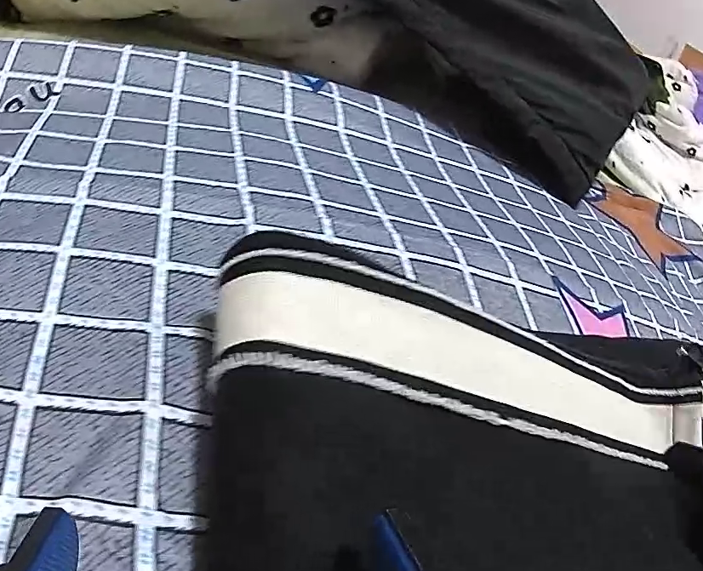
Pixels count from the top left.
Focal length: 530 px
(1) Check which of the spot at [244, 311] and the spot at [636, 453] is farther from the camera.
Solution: spot at [636, 453]
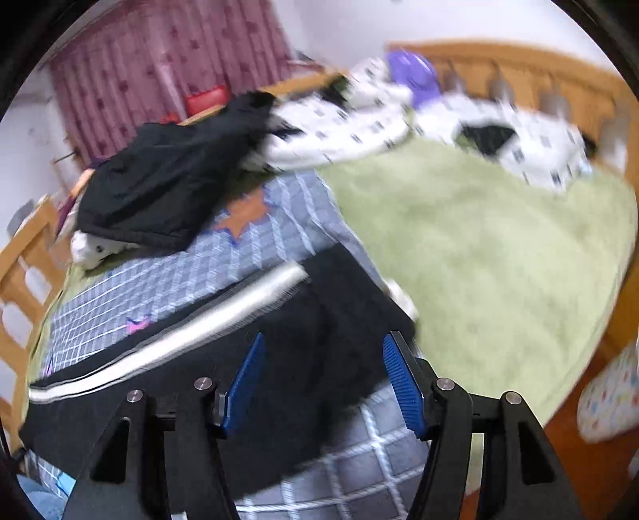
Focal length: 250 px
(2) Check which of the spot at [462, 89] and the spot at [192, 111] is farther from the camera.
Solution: spot at [192, 111]
